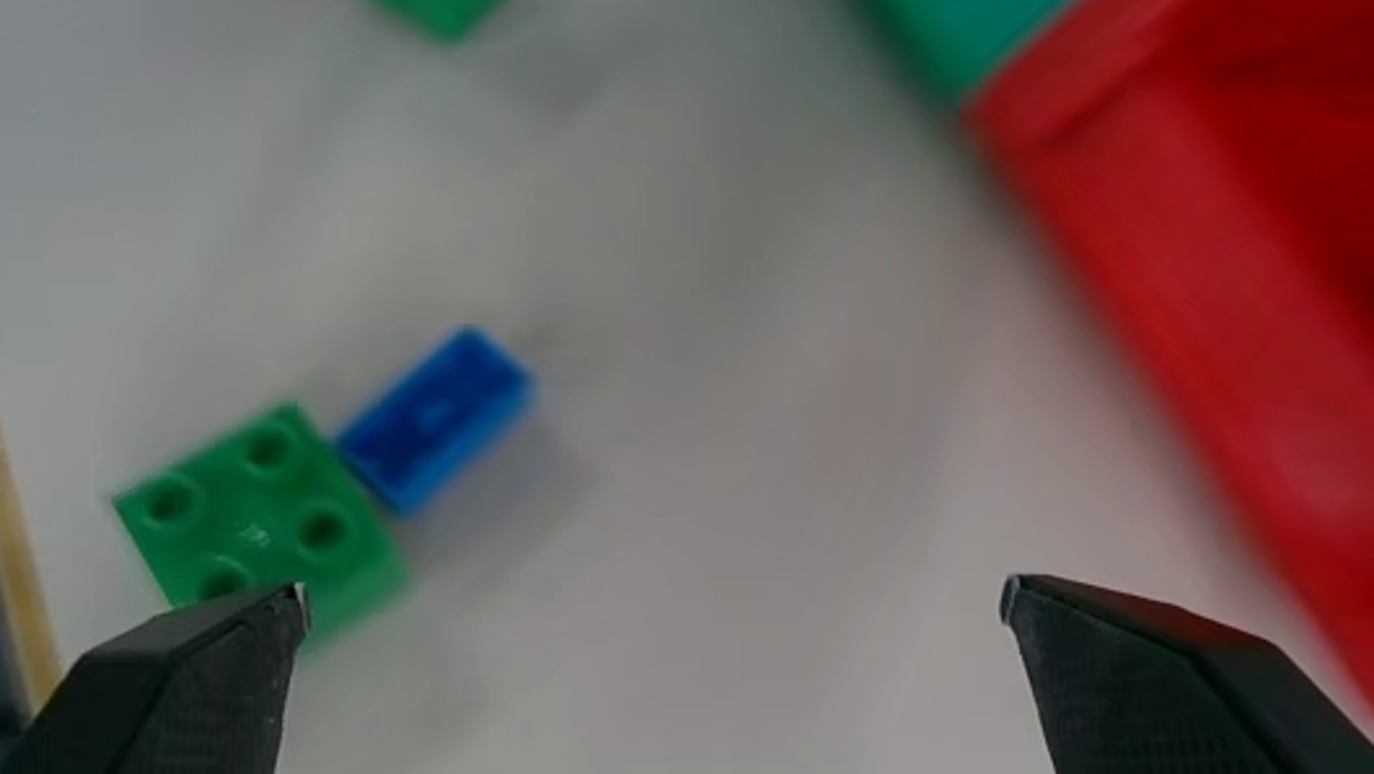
<question>Would you mind estimating how wide the small blue brick is? Use mm. Return JSON.</question>
<answer>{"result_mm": 19}</answer>
<question>Guess the length of the small blue brick. Use mm. Return JSON.</question>
<answer>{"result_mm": 35}</answer>
<question>What's the distance between the green block at <257, 511> and the small blue brick at <448, 412>? Use mm. Return JSON.</question>
<answer>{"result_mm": 38}</answer>
